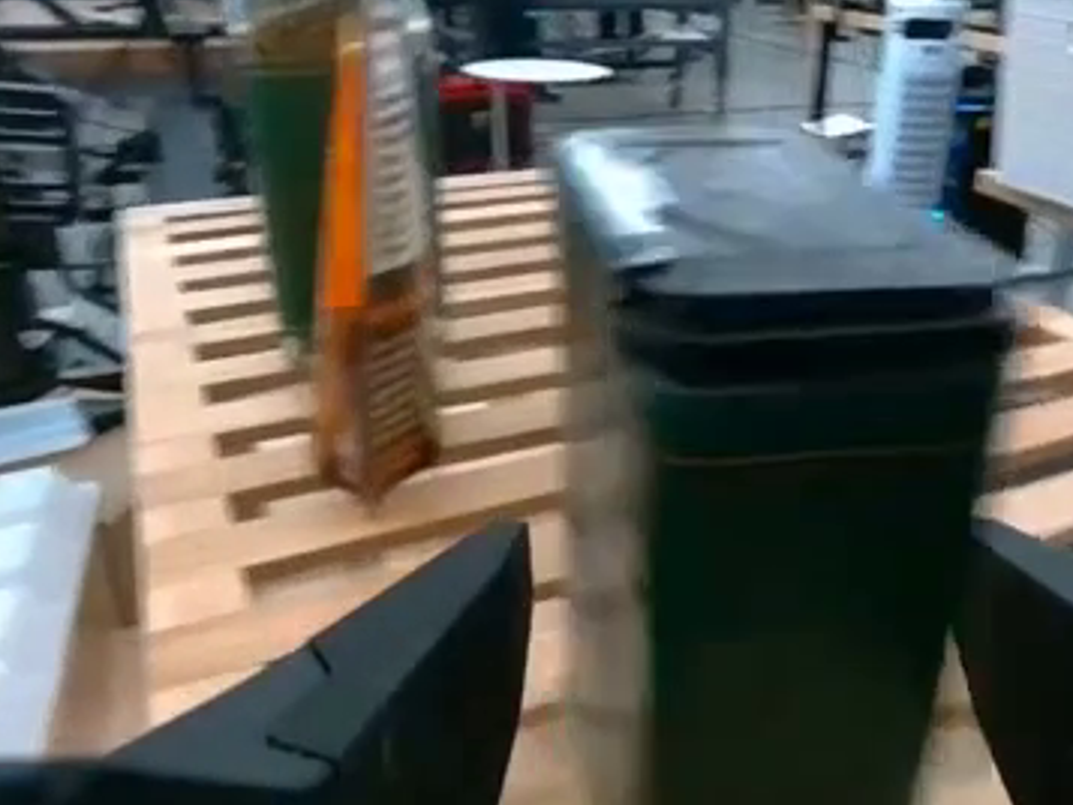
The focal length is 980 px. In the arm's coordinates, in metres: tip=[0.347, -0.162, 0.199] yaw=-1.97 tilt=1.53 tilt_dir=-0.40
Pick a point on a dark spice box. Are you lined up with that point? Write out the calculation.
Dark spice box: at (788, 518)
Where the gripper would land if it went straight down: (745, 576)
Error right in the picture ≈ 0.000 m
Error up in the picture ≈ -0.024 m, after correcting for the viewing angle (in raw pixels, the point is above the landing spot)
Picture right, in the arm's axes = (cos(yaw), sin(yaw)) = (cos(-1.97), sin(-1.97)) = (-0.389, -0.921)
Picture up, in the arm's axes = (-sin(yaw), cos(yaw)) = (0.921, -0.389)
Move = error right × picture right + error up × picture up = 0.000 × (-0.389, -0.921) + (-0.024) × (0.921, -0.389) = (-0.022, 0.009) m
Target = tip + move = (0.347, -0.162) + (-0.022, 0.009) = (0.325, -0.153) m
Length of the move = √((-0.022)² + 0.009²) = 0.024 m
Lined up (within 0.02 m)? 0.024 ≥ 0.02, so no
